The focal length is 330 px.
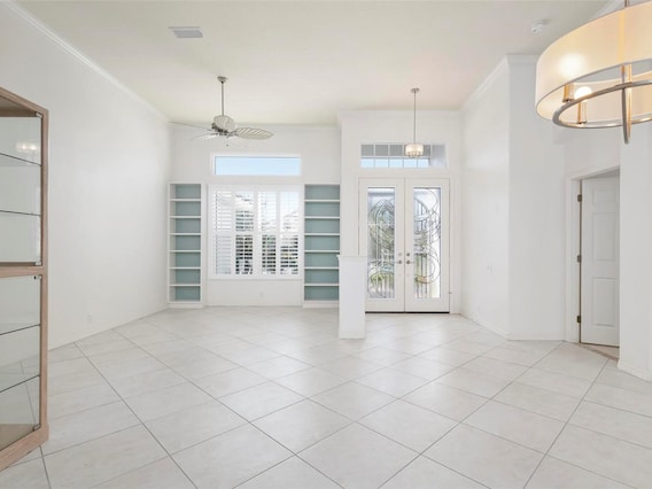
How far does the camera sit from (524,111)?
422 cm

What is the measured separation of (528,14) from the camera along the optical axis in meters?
3.38

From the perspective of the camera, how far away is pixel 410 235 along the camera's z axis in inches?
237

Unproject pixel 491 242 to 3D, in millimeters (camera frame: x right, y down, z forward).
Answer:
(2452, -26, 4745)

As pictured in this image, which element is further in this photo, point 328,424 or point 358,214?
point 358,214

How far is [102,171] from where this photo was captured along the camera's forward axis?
4976 mm

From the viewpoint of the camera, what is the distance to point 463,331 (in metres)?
4.75

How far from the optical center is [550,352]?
3728 mm

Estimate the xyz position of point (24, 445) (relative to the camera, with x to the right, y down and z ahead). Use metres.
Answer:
(-1.80, 1.21, 2.05)

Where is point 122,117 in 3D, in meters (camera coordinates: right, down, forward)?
(-3.23, -2.02, 5.39)

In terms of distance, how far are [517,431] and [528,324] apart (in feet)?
8.12

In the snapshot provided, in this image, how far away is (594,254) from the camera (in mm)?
4008

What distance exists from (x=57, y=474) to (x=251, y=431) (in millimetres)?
1041

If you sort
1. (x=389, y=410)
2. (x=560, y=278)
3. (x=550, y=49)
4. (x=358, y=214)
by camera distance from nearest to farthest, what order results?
(x=550, y=49)
(x=389, y=410)
(x=560, y=278)
(x=358, y=214)

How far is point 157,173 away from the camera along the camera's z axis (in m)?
6.42

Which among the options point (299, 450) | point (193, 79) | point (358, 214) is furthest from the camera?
point (358, 214)

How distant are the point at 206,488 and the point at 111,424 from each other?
1120 mm

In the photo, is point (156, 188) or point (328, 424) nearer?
point (328, 424)

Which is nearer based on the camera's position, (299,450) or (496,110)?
(299,450)

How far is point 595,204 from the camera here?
401 centimetres

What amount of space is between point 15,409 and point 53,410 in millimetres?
542

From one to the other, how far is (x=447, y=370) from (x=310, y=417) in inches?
62.6

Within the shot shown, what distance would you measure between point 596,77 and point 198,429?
5505mm
